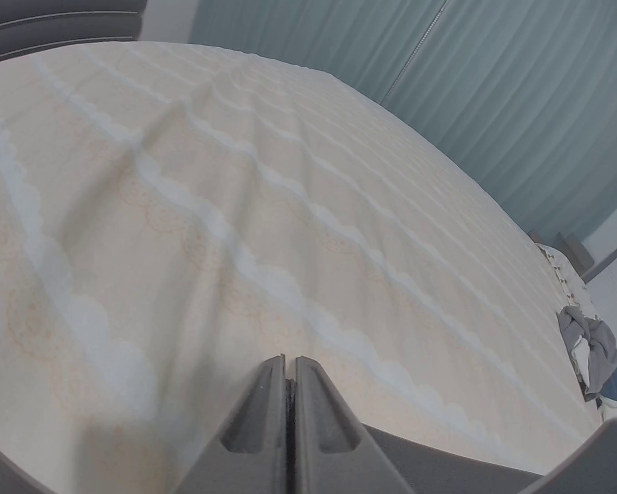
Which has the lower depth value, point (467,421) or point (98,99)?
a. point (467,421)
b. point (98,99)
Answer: a.
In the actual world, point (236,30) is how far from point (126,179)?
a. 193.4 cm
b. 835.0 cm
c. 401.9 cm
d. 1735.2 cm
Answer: a.
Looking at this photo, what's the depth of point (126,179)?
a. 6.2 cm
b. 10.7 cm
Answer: b.
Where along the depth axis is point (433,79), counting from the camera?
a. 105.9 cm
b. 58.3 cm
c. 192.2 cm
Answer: a.
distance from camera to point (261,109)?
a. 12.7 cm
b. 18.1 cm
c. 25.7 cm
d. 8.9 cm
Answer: c.
